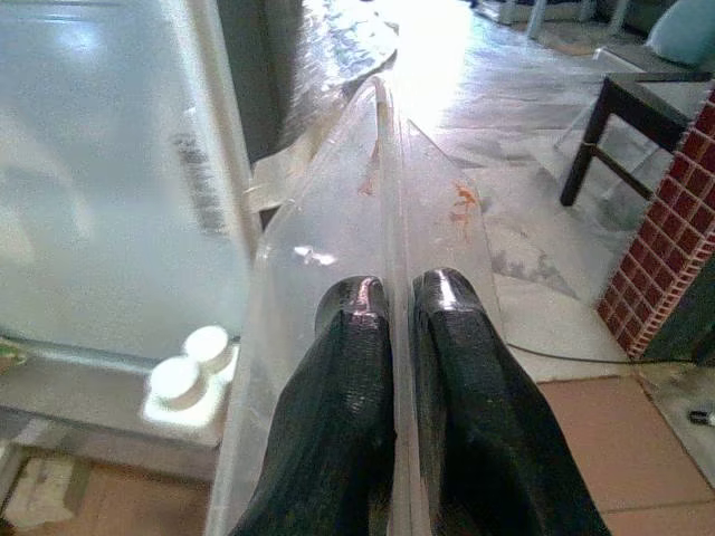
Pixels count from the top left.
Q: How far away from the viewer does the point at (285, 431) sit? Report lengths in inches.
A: ~2.5 inches
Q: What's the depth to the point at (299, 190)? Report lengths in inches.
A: ~6.4 inches
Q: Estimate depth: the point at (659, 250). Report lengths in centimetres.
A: ~90.7 centimetres
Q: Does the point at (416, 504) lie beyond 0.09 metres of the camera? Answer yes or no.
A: No
